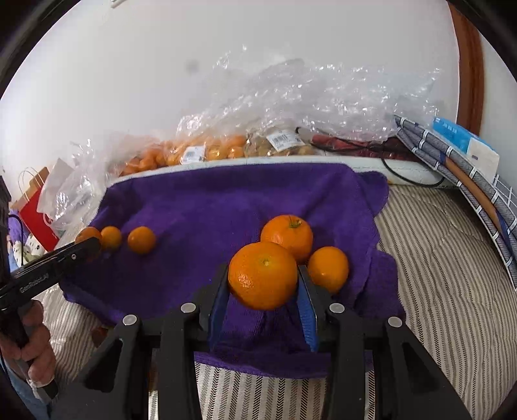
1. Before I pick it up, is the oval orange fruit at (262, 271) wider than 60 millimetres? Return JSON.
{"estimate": false}
